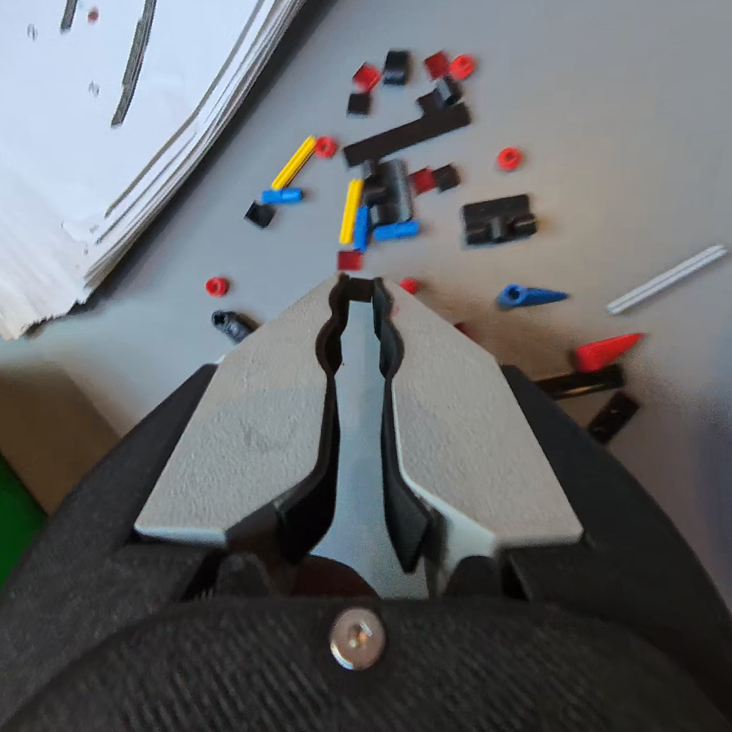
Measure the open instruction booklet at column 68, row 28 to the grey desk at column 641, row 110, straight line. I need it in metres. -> 0.221 m
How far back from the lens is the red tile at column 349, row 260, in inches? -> 6.5 in
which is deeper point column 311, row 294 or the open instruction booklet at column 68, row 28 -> The open instruction booklet at column 68, row 28
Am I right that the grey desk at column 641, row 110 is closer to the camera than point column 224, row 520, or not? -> No
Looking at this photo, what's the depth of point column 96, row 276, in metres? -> 0.169 m
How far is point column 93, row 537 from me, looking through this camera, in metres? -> 0.066 m
